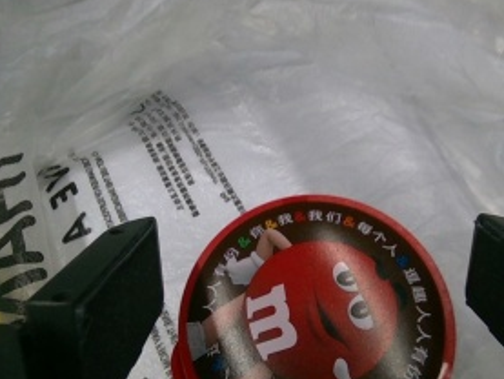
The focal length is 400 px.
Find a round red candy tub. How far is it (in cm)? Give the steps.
Position in the image: (315, 314)
Opposite edges: (181, 311), (452, 311)
Span in pixels = 452 − 181 = 271 px
Actual span ≈ 6.3 cm
Distance from the camera = focal length × actual span ÷ span in pixels = 400 × 6.3 ÷ 271 = 9.3 cm
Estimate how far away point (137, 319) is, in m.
0.080
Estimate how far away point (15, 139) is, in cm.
19.1
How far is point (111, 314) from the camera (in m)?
0.071
